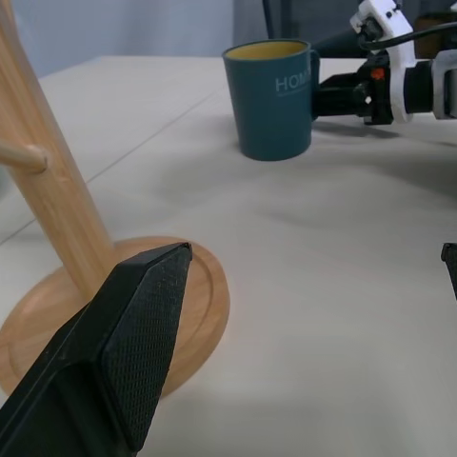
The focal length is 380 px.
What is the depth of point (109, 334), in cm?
6.2
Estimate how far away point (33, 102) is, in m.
0.142
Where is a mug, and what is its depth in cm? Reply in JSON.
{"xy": [271, 73], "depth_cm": 31.2}
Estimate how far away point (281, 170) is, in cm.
35.4
